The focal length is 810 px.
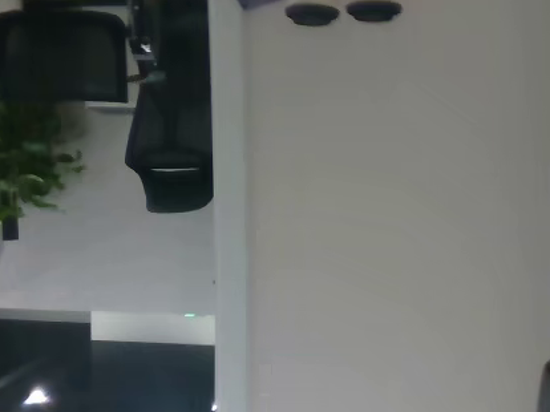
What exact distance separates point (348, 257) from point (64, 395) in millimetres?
4412

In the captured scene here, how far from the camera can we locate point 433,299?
4.942 feet

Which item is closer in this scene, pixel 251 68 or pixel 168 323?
pixel 251 68

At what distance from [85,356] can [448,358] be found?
169.21 inches

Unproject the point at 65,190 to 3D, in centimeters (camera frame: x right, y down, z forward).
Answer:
(-140.0, -10.0, 559.7)

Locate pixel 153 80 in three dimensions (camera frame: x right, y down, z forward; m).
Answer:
(-0.509, -0.529, 3.500)

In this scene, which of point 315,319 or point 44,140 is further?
point 44,140

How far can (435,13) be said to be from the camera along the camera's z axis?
145.4 centimetres

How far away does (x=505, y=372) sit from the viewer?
4.838 ft

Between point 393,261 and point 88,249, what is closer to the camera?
point 393,261

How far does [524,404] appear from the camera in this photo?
146.9 centimetres

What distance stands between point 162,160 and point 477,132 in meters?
2.251

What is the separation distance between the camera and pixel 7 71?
3.081 metres

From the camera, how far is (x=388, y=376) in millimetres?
1550

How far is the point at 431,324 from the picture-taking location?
1.512 m

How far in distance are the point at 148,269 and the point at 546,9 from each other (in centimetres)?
425.9

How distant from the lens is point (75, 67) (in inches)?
120.77

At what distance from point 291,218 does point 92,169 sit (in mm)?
4117

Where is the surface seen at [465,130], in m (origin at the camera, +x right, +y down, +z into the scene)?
(0.344, -0.136, 1.457)

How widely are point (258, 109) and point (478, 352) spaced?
0.623 meters

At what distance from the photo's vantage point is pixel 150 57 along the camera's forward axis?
314.7cm
